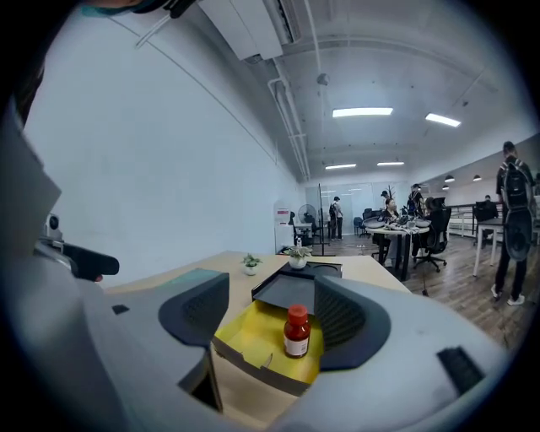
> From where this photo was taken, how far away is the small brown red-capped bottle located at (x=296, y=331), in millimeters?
roughly 164 millimeters
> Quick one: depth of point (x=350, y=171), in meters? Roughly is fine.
roughly 4.79 meters
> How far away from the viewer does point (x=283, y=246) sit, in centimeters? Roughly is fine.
roughly 224 centimeters
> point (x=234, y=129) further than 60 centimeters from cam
yes
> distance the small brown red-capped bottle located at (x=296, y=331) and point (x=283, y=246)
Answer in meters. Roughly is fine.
roughly 2.12 meters
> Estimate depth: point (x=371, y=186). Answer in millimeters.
roughly 4490 millimeters
